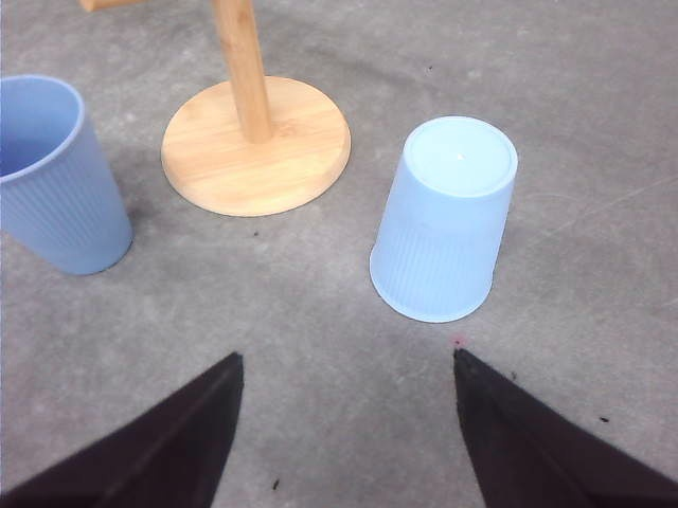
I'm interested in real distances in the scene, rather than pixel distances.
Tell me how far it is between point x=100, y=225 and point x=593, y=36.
Roughly 48.3 cm.

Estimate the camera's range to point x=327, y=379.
28.7 cm.

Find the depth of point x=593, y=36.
Somewhere near 48.2 cm.

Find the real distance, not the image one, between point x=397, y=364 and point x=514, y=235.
Best guess: 13.2 cm.

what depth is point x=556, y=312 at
I'd say 31.3 cm.

